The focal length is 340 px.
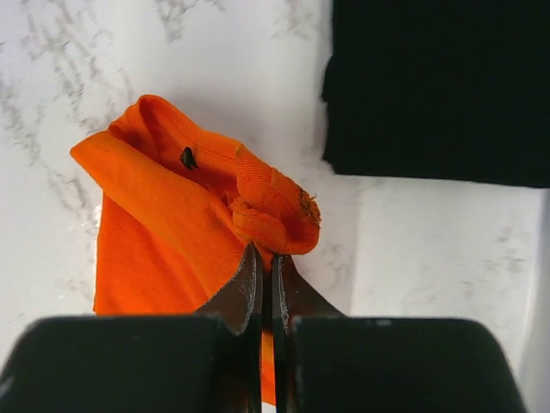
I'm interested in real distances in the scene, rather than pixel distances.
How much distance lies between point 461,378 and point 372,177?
11.70 inches

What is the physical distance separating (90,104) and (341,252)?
10.06 inches

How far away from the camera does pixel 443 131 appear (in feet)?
0.990

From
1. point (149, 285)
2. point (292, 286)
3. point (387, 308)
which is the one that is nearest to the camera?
point (292, 286)

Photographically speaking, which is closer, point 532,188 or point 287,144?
point 287,144

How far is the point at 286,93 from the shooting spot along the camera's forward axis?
0.297 m

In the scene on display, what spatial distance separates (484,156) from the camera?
0.309m

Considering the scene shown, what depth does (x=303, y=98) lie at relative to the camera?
0.981 feet

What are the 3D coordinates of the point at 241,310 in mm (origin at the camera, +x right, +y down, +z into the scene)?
(-7, 24, 80)

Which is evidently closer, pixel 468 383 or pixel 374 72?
pixel 468 383

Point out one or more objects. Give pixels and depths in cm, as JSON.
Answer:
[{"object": "bunched orange hem", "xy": [271, 206], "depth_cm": 14.2}]

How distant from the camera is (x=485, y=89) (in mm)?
302

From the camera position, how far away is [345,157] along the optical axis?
0.292 meters

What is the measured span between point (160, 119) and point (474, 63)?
276 mm

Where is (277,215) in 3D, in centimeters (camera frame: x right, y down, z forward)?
(0.2, 0.3, 14.3)

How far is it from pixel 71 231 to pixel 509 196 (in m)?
0.413

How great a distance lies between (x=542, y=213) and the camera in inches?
13.39

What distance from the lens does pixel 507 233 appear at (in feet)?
1.106
